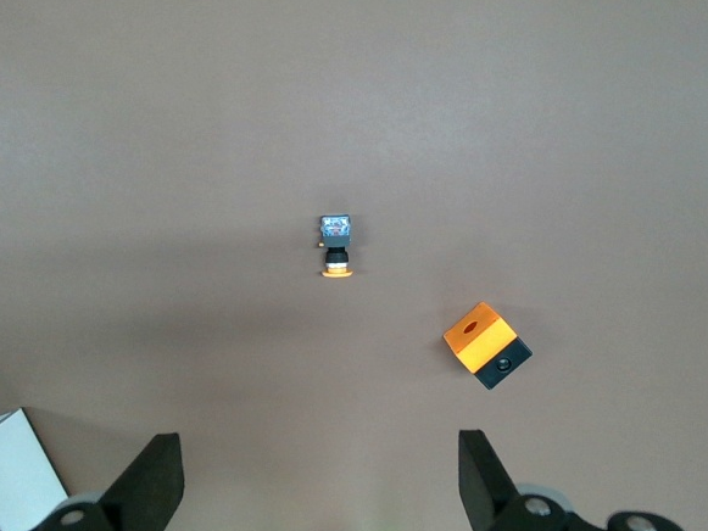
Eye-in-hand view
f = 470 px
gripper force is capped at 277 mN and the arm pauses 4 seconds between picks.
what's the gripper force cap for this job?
the gripper force is capped at 277 mN.
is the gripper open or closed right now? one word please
open
What distance is there between the orange cube at pixel x=485, y=344 and point x=72, y=485? No need to be exact.
0.61 meters.
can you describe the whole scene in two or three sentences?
the view looks onto a mostly empty grey-beige surface, with a small item in blue, black, white and yellow near the middle and a tilted orange, yellow and black block to its right. two dark gripper fingers reach in from the bottom edge. part of a white object with a straight edge pokes in at the lower left.
Depth reading at point x=18, y=353? No need to be exact.
0.62 meters.
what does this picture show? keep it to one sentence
a robot gripper's two dark fingers over a plain grey-beige surface with a small blue, black and yellow item and an orange, yellow and black block on it.
